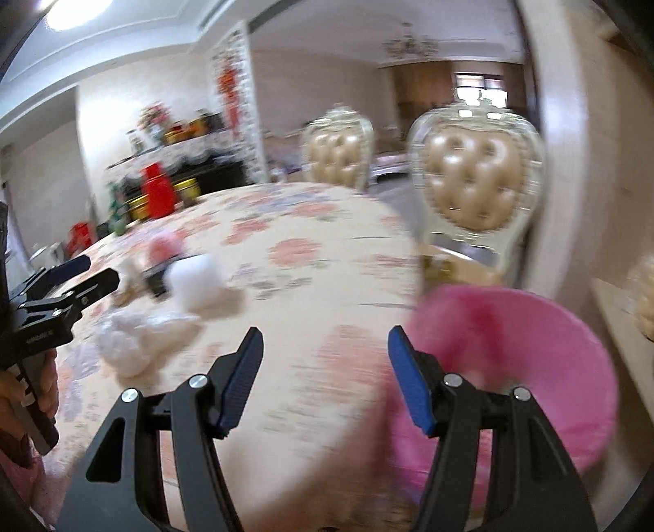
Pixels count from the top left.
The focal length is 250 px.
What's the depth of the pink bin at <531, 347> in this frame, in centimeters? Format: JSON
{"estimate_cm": 23.3}
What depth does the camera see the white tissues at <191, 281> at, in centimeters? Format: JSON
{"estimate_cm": 29.3}
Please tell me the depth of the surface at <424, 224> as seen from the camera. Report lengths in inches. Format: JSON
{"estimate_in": 38.5}
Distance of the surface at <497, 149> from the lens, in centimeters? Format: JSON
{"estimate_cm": 64.1}
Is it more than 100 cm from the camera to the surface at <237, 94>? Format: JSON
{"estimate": true}
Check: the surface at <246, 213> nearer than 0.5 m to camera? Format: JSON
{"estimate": false}
